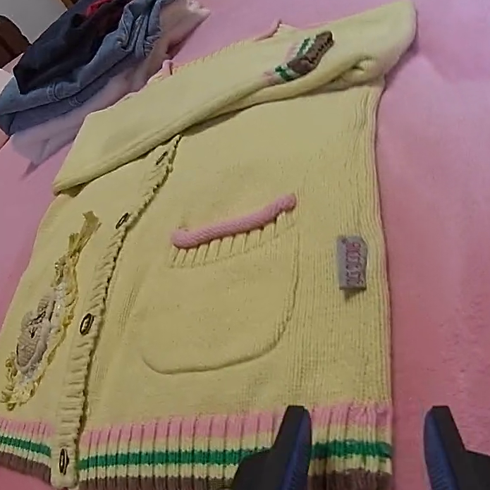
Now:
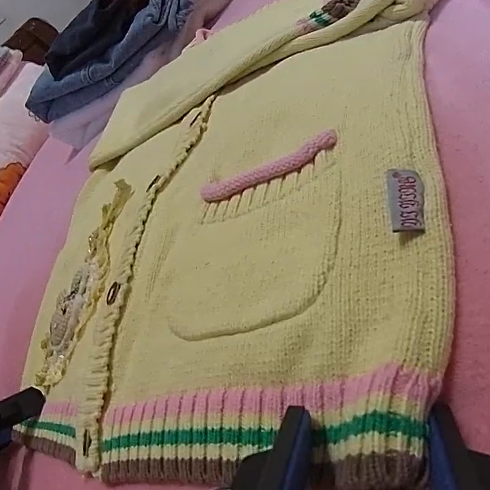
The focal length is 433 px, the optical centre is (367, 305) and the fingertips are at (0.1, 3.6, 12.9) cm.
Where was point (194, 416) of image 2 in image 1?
[169, 439]
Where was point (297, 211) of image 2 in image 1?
[260, 265]
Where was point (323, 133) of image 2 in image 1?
[284, 196]
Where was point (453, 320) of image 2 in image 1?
[389, 362]
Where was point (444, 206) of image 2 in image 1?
[383, 267]
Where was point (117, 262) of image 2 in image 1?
[88, 294]
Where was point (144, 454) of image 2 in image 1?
[122, 472]
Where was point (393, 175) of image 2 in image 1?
[341, 241]
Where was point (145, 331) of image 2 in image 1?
[119, 362]
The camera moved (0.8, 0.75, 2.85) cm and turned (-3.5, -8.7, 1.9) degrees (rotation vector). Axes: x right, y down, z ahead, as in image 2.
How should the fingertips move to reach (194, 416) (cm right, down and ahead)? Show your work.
In image 1: (169, 439)
Lens distortion: too large to triangulate
Estimated depth: about 14.4 cm
Right of the camera: about -6.2 cm
Down from the camera: about 4.0 cm
Offset = (right, down, depth) - fingertips = (-6.2, 4.0, 14.4) - (0.1, 3.6, 12.9) = (-6.3, 0.4, 1.5) cm
Between the fingers? no
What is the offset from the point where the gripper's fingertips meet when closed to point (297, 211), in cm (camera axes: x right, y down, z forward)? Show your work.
In image 1: (260, 265)
Lens distortion: small
Without the rotation = (260, 265) rotated by (3.5, 8.7, -1.9) degrees = (326, 242)
Shift in y = 242 - 211 = 31 px
Pixels from centre = 242 - 305 = -63 px
Depth = (focal length * move down - pixels from centre * move ahead) / shift = (433 * 0.75 - (-63) * 2.85) / 31 = (324.75 - (-179.55)) / 31 = 504.3 / 31 = 16.3 cm
Right of the camera: about -2.7 cm
Down from the camera: about -3.7 cm
Offset = (right, down, depth) - fingertips = (-2.7, -3.7, 16.3) - (0.1, 3.6, 12.9) = (-2.8, -7.3, 3.4) cm
Between the fingers? no
